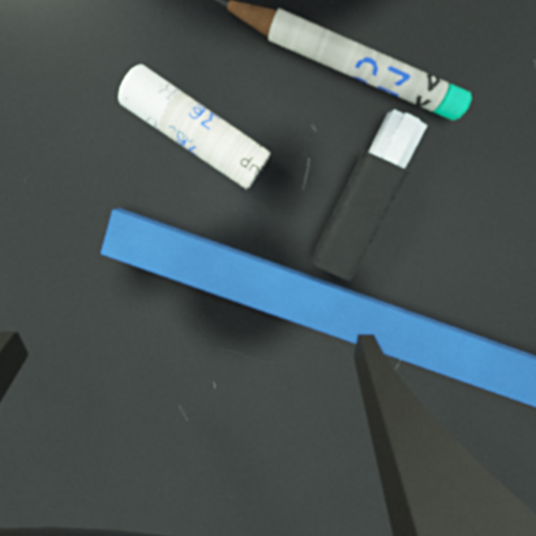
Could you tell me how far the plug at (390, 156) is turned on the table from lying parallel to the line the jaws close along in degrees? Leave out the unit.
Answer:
66
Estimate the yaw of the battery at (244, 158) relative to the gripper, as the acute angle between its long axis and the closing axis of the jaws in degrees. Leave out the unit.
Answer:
34
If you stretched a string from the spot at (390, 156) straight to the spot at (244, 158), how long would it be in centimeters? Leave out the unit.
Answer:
4.6
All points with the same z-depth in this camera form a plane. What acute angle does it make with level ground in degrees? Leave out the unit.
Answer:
14
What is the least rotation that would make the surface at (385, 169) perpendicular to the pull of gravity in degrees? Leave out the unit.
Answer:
1
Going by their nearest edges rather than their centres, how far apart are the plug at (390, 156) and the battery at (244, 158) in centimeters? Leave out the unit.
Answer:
2.8
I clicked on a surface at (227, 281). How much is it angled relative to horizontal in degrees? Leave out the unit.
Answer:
0
